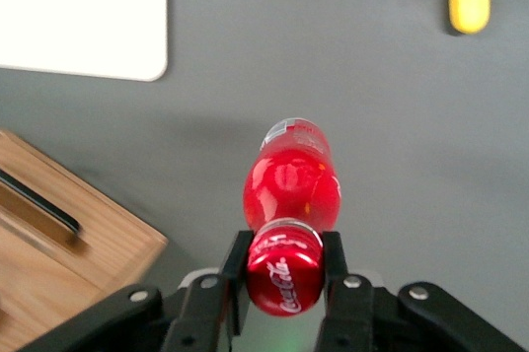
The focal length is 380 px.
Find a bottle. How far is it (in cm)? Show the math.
Pixel: (290, 188)
Endpoints: (246, 217), (337, 217)
Size in the image = 337 − 246 = 91 px
True size ≈ 4.2 cm
Distance = focal length × true size / size in the image = 380 × 4.2 / 91 = 17.5 cm
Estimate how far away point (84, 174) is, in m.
0.64
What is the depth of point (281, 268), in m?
0.12
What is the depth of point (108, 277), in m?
0.54
